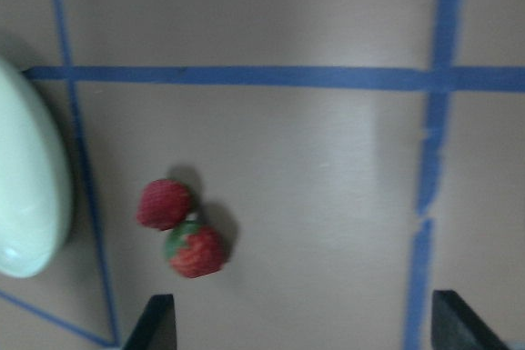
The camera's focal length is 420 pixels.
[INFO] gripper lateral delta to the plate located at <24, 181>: Left: 21.4 centimeters
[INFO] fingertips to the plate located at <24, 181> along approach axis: 18.4 centimeters
